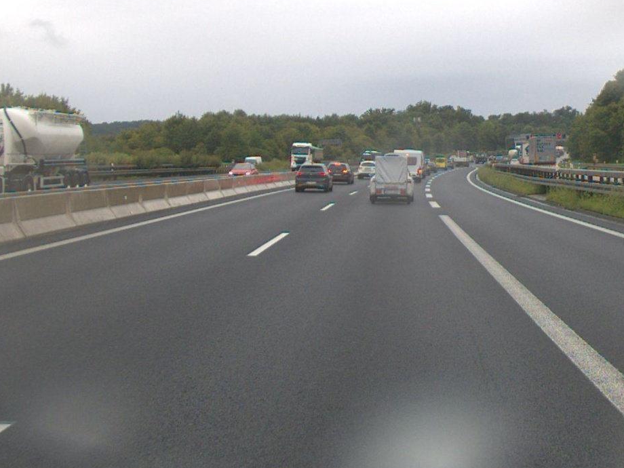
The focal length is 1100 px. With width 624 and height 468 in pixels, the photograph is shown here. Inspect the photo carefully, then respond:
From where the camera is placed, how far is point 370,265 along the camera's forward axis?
1678 centimetres

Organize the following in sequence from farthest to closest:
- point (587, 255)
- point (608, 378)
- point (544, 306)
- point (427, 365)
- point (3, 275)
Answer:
point (587, 255), point (3, 275), point (544, 306), point (427, 365), point (608, 378)

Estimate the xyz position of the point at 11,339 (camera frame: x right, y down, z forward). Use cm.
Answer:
(-263, 88, 1002)

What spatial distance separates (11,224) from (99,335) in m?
12.3

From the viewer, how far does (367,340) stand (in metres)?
9.65

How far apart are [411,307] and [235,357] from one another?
370cm

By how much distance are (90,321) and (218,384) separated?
3.53m

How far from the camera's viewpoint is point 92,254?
1920 cm

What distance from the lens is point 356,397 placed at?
735cm

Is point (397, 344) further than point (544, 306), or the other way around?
point (544, 306)

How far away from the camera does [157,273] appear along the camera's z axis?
1584cm

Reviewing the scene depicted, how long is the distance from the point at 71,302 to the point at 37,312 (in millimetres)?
683

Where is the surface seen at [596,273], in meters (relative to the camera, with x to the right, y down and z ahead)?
(4.07, 0.55, 15.45)

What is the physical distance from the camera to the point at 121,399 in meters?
7.43

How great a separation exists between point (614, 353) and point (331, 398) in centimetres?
277

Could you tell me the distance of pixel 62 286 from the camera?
46.5ft

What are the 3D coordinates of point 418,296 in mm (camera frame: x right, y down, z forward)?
(1259, 701, 12965)

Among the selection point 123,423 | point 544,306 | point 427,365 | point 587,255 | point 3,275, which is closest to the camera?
point 123,423

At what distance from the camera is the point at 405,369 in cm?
829

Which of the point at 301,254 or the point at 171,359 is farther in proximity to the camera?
the point at 301,254

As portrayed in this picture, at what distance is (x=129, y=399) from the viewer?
7.41 m

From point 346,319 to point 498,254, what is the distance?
854 cm

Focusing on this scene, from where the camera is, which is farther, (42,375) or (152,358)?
(152,358)
